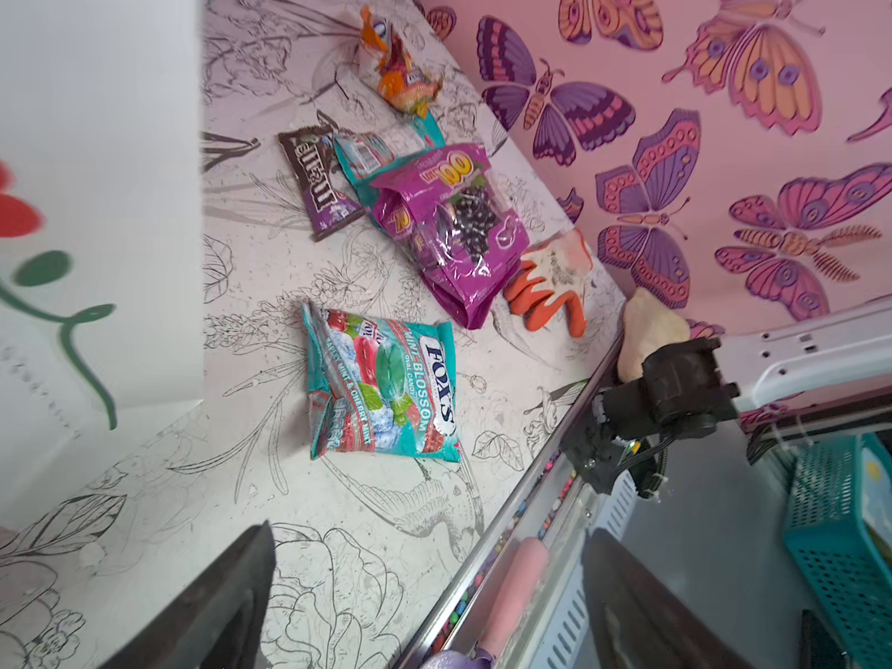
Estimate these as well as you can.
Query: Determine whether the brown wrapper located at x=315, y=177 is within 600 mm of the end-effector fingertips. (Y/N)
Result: Y.
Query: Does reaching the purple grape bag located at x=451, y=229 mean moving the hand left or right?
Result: Right.
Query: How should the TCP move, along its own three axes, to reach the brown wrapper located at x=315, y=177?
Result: Left 113 mm, up 46 mm and forward 342 mm.
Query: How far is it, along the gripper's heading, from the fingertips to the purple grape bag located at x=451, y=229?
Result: 339 mm.
